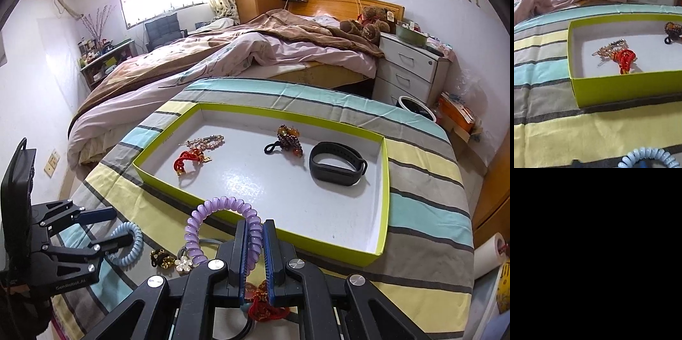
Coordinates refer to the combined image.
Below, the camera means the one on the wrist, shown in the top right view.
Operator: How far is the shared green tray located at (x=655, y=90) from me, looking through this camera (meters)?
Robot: about 0.155 meters
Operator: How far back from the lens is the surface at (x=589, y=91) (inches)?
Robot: about 5.7 inches
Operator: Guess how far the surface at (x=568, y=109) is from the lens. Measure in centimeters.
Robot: about 15.5 centimeters
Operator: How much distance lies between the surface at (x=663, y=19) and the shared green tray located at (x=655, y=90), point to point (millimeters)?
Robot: about 169 millimeters
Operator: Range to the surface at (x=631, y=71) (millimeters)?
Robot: about 190 millimeters
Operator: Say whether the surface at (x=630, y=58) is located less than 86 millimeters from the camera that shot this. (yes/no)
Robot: no
